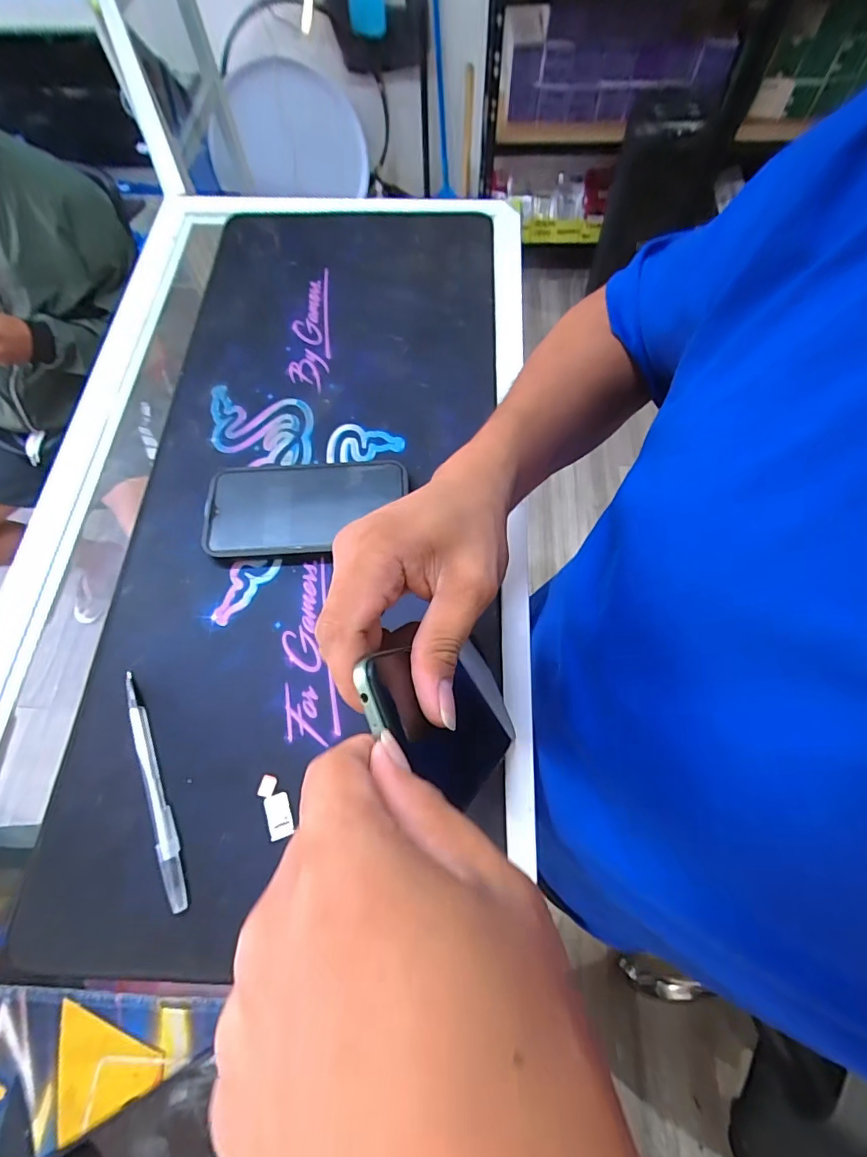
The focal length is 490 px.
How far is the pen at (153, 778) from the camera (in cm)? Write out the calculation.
Edges: (130, 672), (180, 915)
Physical size across the line of sight ≈ 16.1 cm
Apparent size = √((180 - 130)² + (915 - 672)²) = 248 px
Distance from the camera = focal length · physical size / apparent size = 490 · 16.1 / 248 = 31.8 cm
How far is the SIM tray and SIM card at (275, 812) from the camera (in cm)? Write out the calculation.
Edges: (265, 774), (284, 839)
Physical size across the line of sight ≈ 4.4 cm
Apparent size = √((284 - 265)² + (839 - 774)²) = 68 px
Distance from the camera = focal length · physical size / apparent size = 490 · 4.4 / 68 = 31.7 cm
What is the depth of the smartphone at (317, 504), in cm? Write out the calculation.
Edges: (206, 502), (405, 494)
Physical size across the line of sight ≈ 16.2 cm
Apparent size = √((405 - 206)² + (502 - 494)²) = 199 px
Distance from the camera = focal length · physical size / apparent size = 490 · 16.2 / 199 = 39.9 cm
